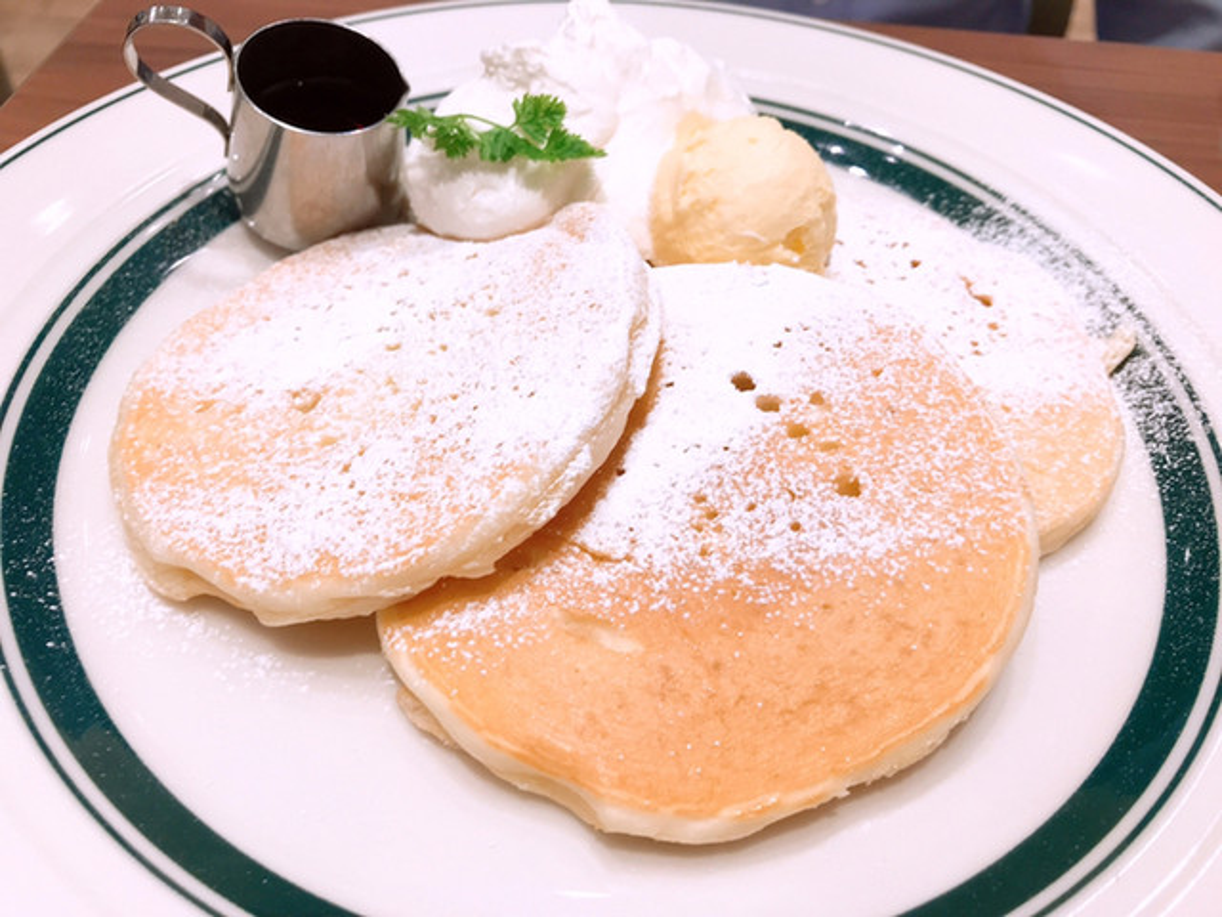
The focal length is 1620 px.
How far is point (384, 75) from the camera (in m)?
0.385
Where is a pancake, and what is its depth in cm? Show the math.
Location: (745, 574)
Edges: (493, 768), (974, 396)
Apparent span = √((974 - 493)² + (768 - 396)²) = 608 px
True span ≈ 11.3 cm
Distance = focal length × true span / apparent span = 1620 × 11.3 / 608 = 30.1 cm
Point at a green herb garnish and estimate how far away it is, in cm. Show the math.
Location: (503, 138)
Edges: (390, 119), (604, 153)
Apparent span = √((604 - 390)² + (153 - 119)²) = 217 px
True span ≈ 4.8 cm
Distance = focal length × true span / apparent span = 1620 × 4.8 / 217 = 35.8 cm
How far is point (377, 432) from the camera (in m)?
0.318
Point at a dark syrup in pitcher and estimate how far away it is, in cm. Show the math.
Location: (321, 104)
Edges: (252, 98), (384, 107)
Apparent span = √((384 - 252)² + (107 - 98)²) = 132 px
True span ≈ 3.2 cm
Distance = focal length × true span / apparent span = 1620 × 3.2 / 132 = 39.3 cm
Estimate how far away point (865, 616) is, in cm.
29.7
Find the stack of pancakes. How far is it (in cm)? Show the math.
Location: (600, 511)
Edges: (126, 396), (1028, 610)
Apparent span = √((1028 - 126)² + (610 - 396)²) = 927 px
True span ≈ 17.7 cm
Distance = focal length × true span / apparent span = 1620 × 17.7 / 927 = 30.9 cm
